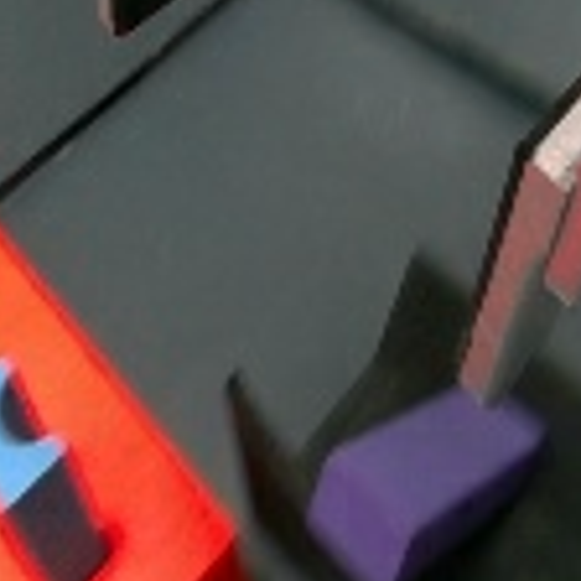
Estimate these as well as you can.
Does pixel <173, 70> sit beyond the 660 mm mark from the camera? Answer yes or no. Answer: no
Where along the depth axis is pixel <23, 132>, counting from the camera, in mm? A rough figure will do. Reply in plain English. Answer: The distance from the camera to pixel <23, 132> is 439 mm.
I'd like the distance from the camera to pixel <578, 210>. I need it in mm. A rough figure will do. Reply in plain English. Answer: The depth of pixel <578, 210> is 109 mm.
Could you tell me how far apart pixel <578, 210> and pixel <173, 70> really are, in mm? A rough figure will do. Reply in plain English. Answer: The Euclidean distance from pixel <578, 210> to pixel <173, 70> measures 396 mm.
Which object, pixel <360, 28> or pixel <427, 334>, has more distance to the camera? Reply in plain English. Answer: Looking at pixel <360, 28> and pixel <427, 334>, the one further back is pixel <360, 28>.
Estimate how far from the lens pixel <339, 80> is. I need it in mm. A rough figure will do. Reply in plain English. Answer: Pixel <339, 80> appears at a camera distance of 462 mm.
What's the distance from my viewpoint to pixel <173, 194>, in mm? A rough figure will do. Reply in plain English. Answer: Pixel <173, 194> is at a depth of 430 mm.
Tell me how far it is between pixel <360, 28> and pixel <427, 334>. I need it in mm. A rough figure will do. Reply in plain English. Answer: The Euclidean distance from pixel <360, 28> to pixel <427, 334> measures 191 mm.
